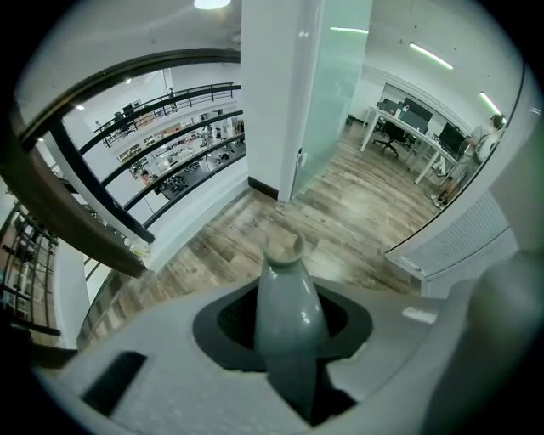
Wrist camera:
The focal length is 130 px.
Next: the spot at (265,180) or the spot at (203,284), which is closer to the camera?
The spot at (203,284) sits closer.
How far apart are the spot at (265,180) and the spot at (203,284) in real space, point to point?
Close to 85.7 cm.
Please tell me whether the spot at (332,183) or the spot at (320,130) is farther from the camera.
The spot at (332,183) sits farther back.
